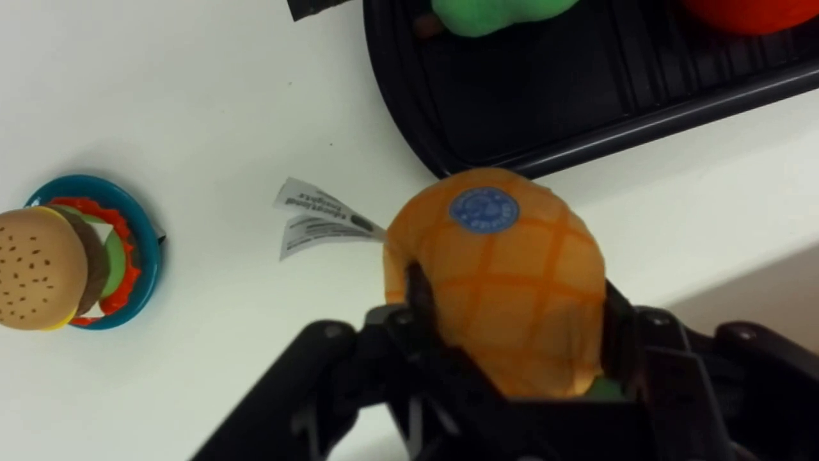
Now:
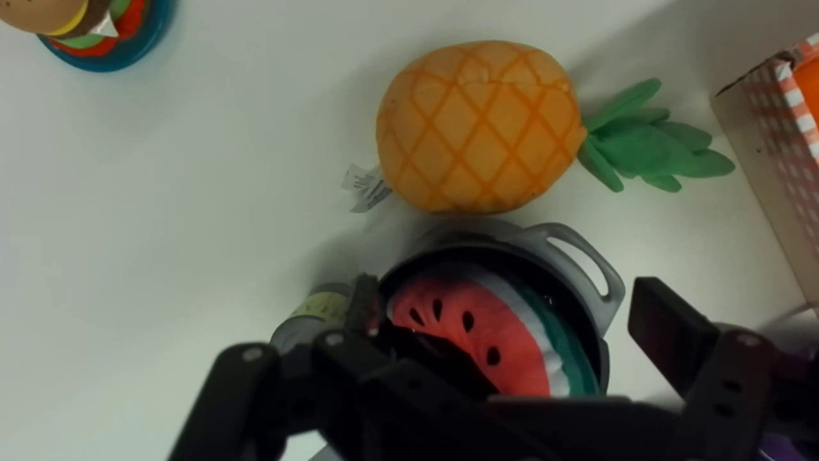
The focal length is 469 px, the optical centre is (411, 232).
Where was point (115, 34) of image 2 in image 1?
[101, 315]
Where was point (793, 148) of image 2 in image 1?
out of view
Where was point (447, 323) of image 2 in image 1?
out of view
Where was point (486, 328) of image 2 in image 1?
out of view
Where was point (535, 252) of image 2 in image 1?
out of view
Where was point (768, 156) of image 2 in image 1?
out of view
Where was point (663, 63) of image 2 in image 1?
hidden
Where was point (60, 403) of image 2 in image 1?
out of view
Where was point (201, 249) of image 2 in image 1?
out of view
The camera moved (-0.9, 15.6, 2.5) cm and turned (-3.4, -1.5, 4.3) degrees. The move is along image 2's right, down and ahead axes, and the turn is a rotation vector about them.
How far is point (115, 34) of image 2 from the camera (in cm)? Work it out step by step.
In image 1: (101, 315)
Lens distortion: small
With the camera's turn undone = (101, 315) rotated by (3.4, 1.5, -4.3) degrees = (127, 307)
Disparity in y = 307 - 34 = 273 px
Pixels from centre = 307 - 232 = 75 px
Depth = (focal length * move down - pixels from centre * move ahead) / disparity = (469 * 15.6 - 75 * 2.5) / 273 = (7316.4 - 187.5) / 273 = 7128.9 / 273 = 26.1 cm
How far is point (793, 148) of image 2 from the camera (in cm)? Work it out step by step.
In image 1: out of view, so can't triangulate
Depth by eye: about 18.4 cm
